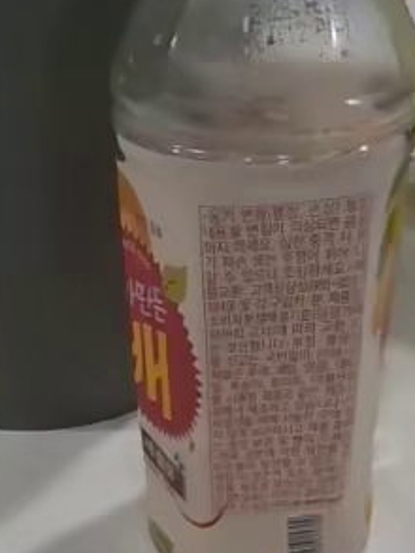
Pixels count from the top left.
Operator: How far does point (116, 331) lie from the point of view of this shot?
Robot: around 258 mm
Operator: Need depth of point (357, 442) from the camera.
Robot: around 184 mm
Operator: How far does point (116, 331) sit from point (104, 484)?
Robot: around 53 mm
Operator: Need depth of point (142, 376) from the camera.
Robot: around 196 mm
Operator: When you look at this picture and think about how far things are from the camera, which would you say is nearer, point (172, 133) or point (104, 484)?
Robot: point (172, 133)
Operator: How far from the camera would you say point (312, 455) is?
Robot: around 180 mm
Operator: Point (378, 484): less than 200 mm from camera? Reply YES or NO.
Robot: NO
Operator: Roughly how far is point (172, 133) from point (378, 484) in the actual scene?
Robot: around 159 mm
